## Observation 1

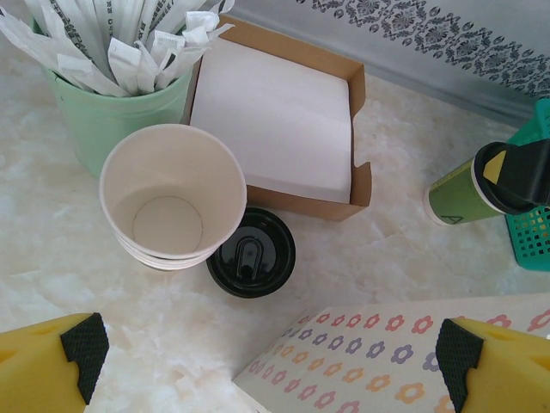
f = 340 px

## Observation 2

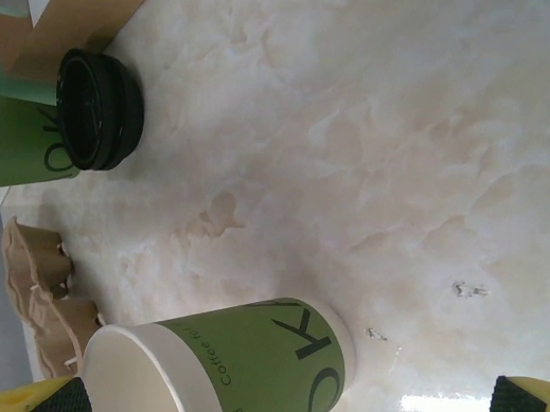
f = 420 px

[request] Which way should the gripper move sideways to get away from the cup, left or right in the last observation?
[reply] right
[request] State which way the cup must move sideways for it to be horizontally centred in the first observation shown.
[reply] left
